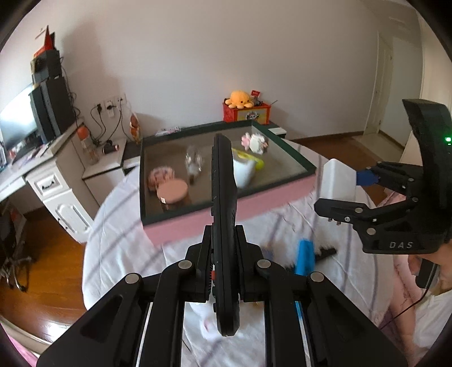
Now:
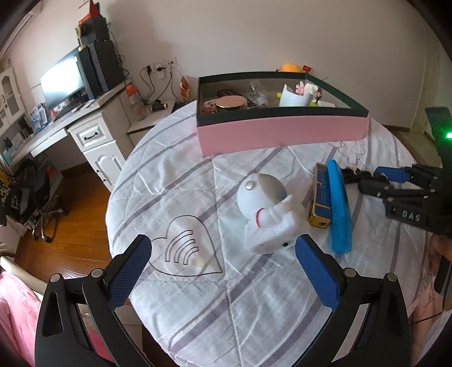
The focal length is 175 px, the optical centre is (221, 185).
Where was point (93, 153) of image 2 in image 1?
[52, 202]
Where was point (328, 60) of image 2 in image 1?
[277, 81]
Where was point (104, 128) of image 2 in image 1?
[59, 176]
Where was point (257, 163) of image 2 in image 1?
hidden
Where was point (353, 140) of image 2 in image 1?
[301, 197]
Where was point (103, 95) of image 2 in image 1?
[56, 141]
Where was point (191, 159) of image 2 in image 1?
[144, 251]
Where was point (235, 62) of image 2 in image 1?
[184, 95]
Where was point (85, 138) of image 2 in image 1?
[42, 187]
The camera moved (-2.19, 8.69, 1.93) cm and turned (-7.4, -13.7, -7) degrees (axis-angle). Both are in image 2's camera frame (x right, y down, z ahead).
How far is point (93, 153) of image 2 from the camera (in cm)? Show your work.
In image 1: (52, 202)
Lens distortion: too large to triangulate
Estimated depth ≈ 85.7 cm
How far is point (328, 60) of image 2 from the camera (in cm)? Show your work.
In image 1: (277, 81)
Lens distortion: too large to triangulate
Estimated depth ≈ 99.5 cm
